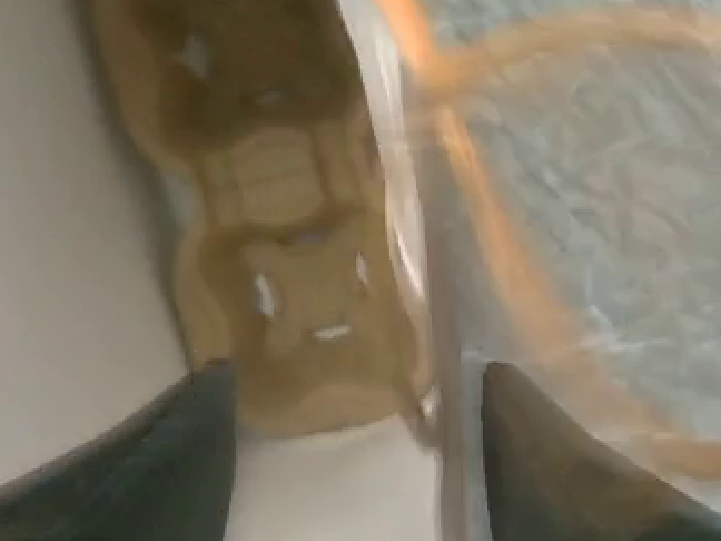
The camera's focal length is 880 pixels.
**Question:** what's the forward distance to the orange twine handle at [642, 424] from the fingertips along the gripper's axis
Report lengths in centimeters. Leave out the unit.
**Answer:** 12.9

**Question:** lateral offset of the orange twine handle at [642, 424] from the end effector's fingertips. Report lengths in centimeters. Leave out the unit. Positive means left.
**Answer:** -12.4

